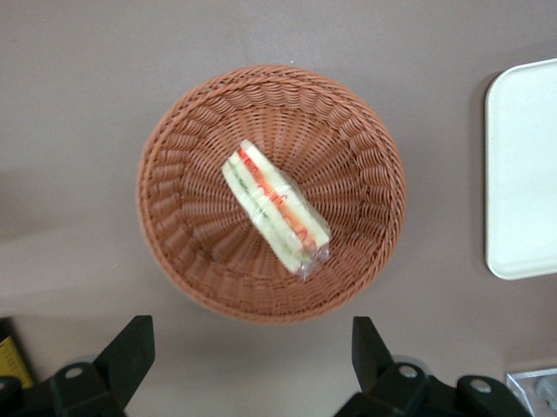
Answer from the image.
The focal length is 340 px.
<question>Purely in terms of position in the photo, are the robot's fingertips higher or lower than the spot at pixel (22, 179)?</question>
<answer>lower</answer>
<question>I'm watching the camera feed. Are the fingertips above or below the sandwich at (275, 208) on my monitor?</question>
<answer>below</answer>
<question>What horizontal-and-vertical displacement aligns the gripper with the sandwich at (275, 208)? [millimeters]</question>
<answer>right by 8 millimeters, up by 29 millimeters</answer>
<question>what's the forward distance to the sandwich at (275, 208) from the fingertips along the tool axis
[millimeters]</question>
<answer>approx. 169 millimeters</answer>
